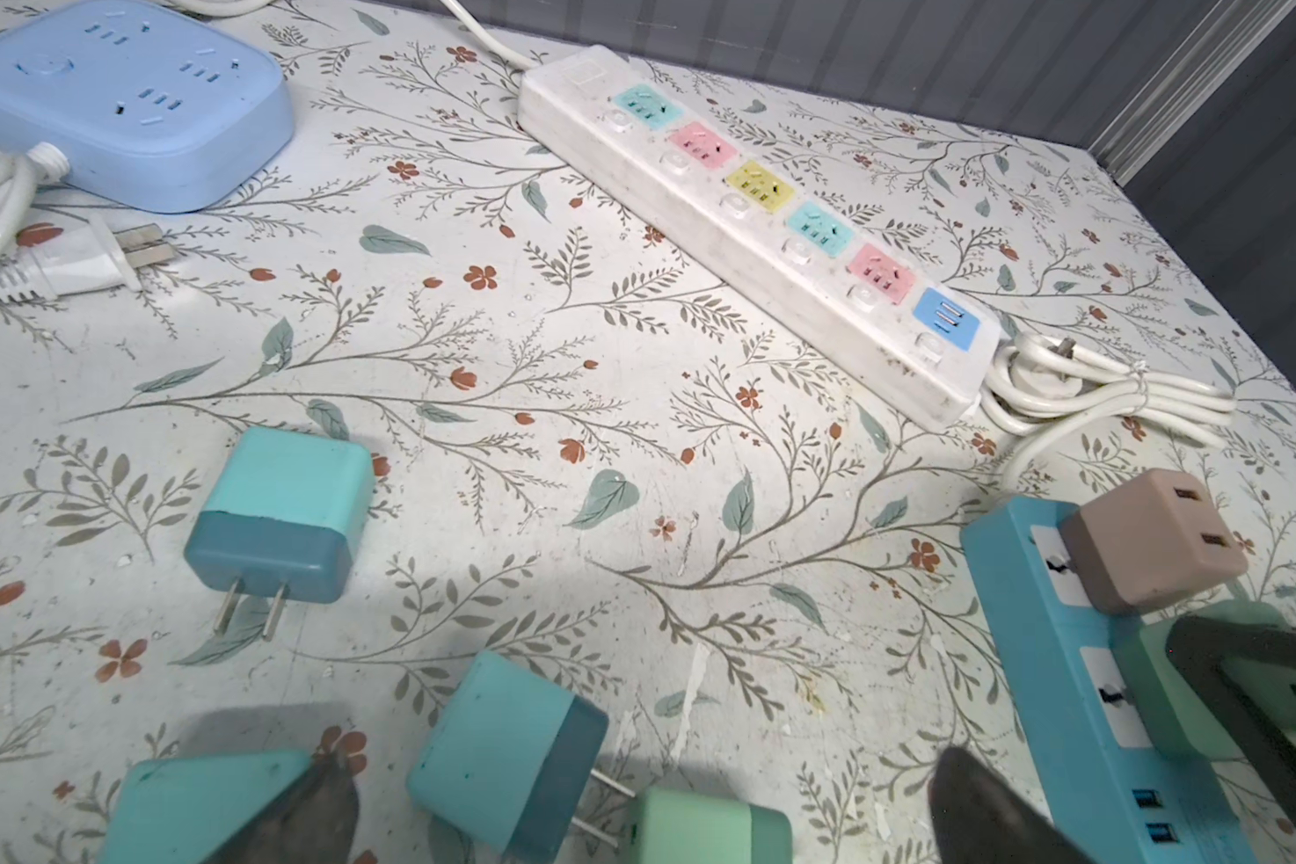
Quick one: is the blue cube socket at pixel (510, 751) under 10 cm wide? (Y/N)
Y
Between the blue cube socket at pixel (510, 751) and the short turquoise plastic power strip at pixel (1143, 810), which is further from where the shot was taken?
The short turquoise plastic power strip
